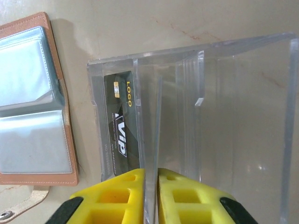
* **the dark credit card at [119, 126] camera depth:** 5 inches.
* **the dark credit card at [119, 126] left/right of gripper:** Left.
